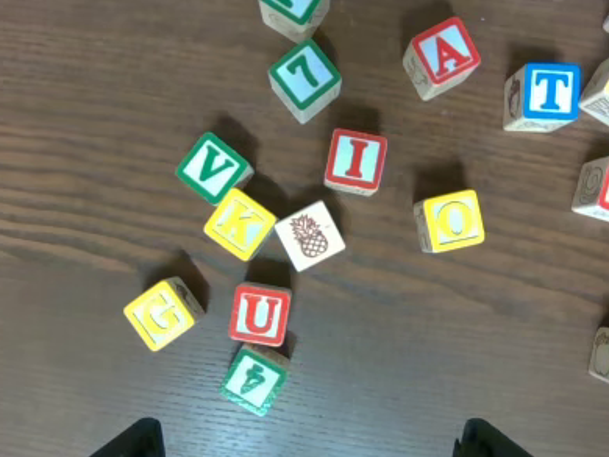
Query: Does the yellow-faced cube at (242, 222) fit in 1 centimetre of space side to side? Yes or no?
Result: no
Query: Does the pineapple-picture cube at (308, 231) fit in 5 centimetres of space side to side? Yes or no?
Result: yes
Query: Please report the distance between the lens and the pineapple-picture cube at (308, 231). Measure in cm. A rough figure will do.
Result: 28
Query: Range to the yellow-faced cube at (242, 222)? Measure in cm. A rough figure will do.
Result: 28
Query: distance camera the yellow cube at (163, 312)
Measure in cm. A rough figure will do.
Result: 28
